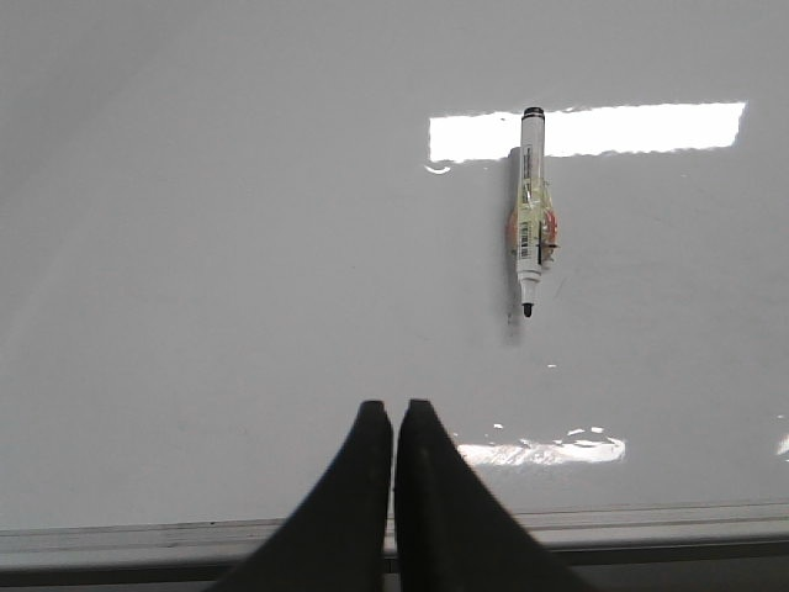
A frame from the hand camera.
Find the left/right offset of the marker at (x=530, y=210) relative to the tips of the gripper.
Best guess: 3.4 inches right.
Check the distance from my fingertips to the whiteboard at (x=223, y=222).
It measures 11.7 inches.
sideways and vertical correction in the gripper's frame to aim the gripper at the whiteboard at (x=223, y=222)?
The gripper should go 4.1 inches left and 1.4 inches down.
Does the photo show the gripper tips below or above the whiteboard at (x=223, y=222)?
In the photo, the gripper tips are below the whiteboard at (x=223, y=222).
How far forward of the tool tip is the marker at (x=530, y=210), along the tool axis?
Close to 10.1 inches.
